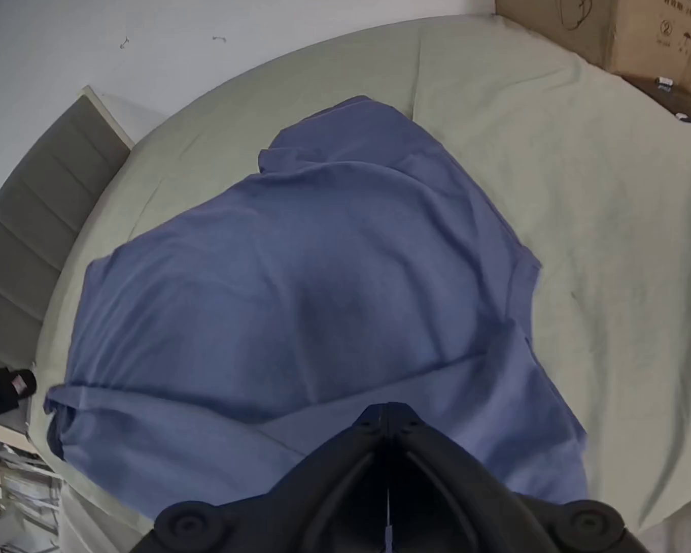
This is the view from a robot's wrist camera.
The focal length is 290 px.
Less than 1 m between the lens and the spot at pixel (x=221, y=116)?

yes

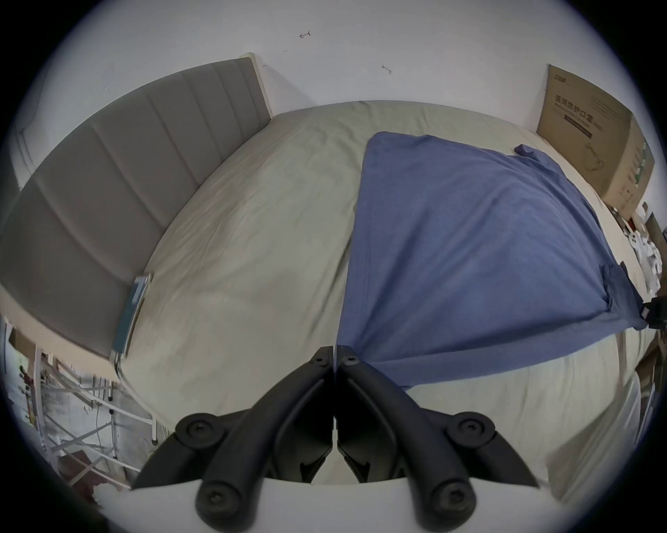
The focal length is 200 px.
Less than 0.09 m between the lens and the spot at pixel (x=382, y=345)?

no

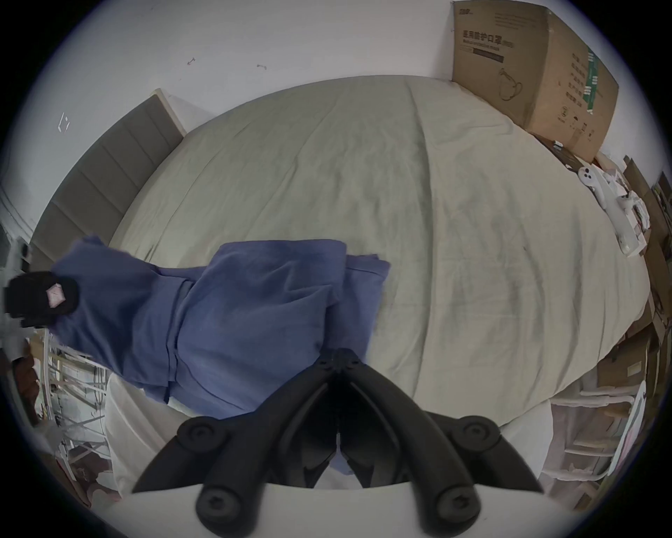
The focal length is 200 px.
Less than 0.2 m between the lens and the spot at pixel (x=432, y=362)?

yes

